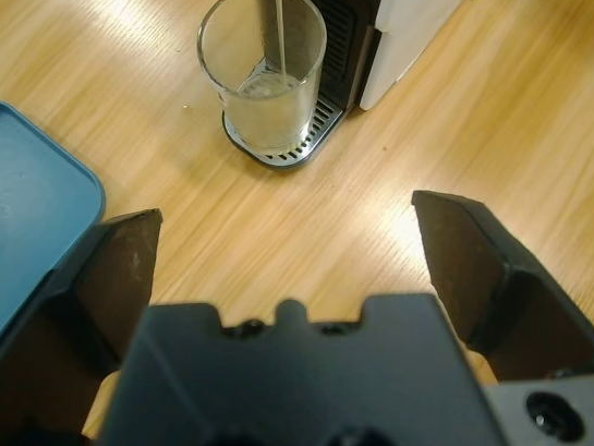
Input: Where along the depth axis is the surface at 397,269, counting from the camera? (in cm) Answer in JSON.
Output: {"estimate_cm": 26.4}
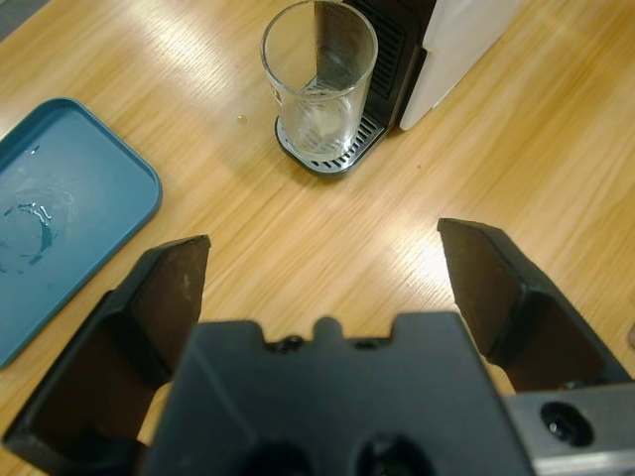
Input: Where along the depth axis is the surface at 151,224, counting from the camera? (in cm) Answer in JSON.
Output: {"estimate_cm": 27.3}
